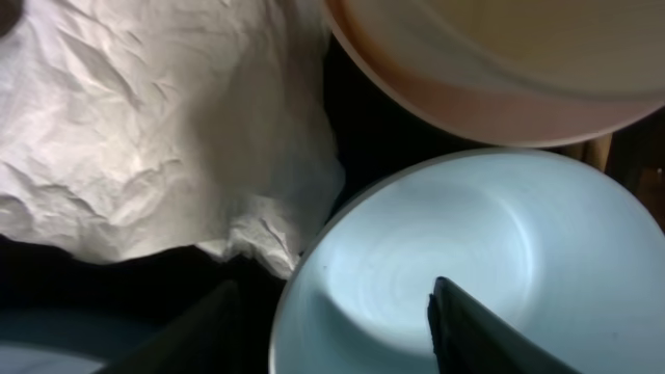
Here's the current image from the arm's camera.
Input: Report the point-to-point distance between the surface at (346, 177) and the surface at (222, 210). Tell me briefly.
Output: 1.8 inches
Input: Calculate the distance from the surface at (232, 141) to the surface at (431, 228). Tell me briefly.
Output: approx 3.4 inches
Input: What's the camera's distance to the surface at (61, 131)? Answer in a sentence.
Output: The camera is 3.7 inches from the surface at (61, 131).
